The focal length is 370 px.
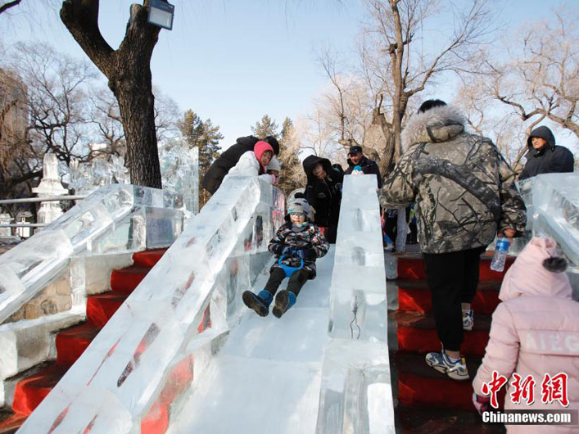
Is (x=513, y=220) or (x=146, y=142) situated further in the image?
(x=146, y=142)

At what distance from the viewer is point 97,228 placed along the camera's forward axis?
3.61 metres

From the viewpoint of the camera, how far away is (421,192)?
2.35 metres

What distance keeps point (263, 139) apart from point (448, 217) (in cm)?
269

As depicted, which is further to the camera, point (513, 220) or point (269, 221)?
point (269, 221)

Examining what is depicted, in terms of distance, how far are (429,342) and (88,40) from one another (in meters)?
6.32

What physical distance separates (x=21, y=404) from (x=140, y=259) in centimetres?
169

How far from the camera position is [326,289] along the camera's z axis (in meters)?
3.32

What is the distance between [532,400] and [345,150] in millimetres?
23933

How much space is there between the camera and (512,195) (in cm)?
231

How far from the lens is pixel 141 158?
5.86 metres

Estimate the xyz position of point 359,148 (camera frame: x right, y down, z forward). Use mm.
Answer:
(921, -909, 4934)

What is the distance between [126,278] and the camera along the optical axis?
11.8 ft

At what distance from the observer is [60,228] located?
328 centimetres

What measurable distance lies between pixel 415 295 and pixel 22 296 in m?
3.14

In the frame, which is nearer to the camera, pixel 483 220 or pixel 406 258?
pixel 483 220

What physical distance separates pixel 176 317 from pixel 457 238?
174 cm

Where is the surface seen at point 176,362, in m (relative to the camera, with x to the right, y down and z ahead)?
(-0.65, 0.84, 2.10)

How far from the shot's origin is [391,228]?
5348mm

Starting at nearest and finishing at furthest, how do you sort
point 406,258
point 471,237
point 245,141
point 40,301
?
point 471,237
point 40,301
point 406,258
point 245,141

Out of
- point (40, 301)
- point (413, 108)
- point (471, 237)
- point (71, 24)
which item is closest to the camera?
point (471, 237)

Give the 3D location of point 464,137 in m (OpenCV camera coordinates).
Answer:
(1.08, -0.50, 2.33)

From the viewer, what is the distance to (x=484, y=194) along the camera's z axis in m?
2.23
